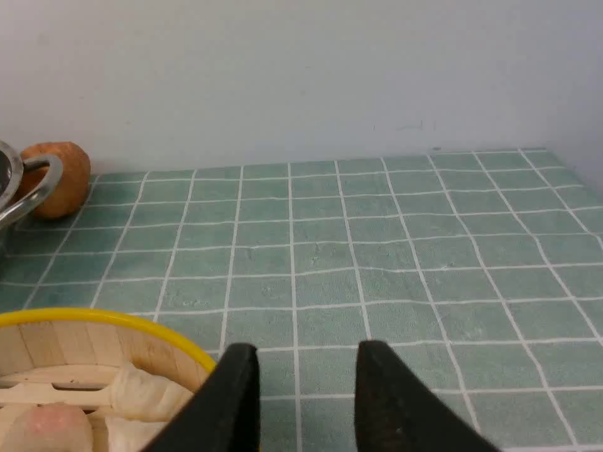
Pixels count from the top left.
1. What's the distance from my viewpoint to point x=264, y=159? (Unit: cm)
56.4 cm
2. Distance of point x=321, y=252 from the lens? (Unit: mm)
436 mm
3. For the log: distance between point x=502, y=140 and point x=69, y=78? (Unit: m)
0.408 m
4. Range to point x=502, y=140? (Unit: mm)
556 mm
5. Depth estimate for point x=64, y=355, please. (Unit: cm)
31.7 cm
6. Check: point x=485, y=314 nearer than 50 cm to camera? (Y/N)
Y
